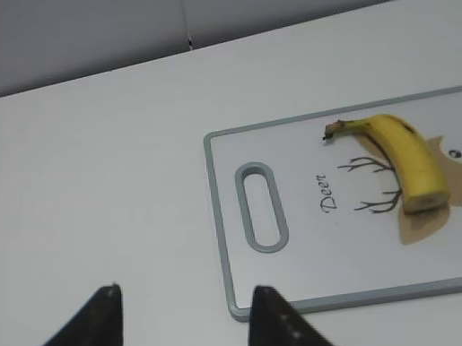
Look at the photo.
**From the fingertips, how far forward (along the gripper axis) is the banana at (x=419, y=172)?**
275 millimeters

**Robot, is the white cutting board at (x=343, y=257) under 130 millimeters from your finger tips?**
No

**What lateral correction lines the TCP up with the banana at (x=419, y=172)?**
209 millimeters to the right

